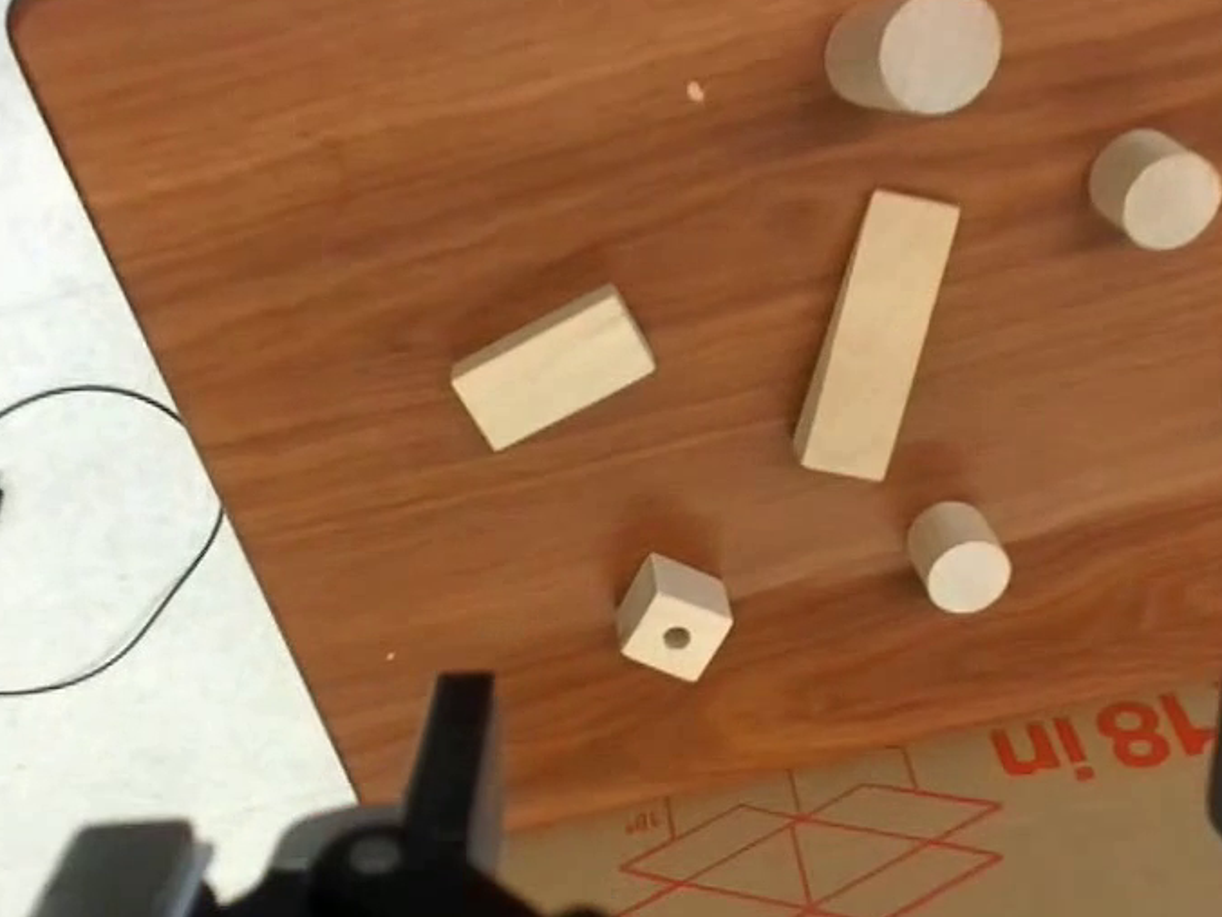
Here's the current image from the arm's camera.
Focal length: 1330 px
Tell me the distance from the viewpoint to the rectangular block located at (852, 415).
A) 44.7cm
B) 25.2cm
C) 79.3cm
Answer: A
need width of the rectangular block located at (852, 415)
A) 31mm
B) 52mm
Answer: A
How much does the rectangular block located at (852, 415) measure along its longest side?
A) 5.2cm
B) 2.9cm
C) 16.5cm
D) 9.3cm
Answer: D
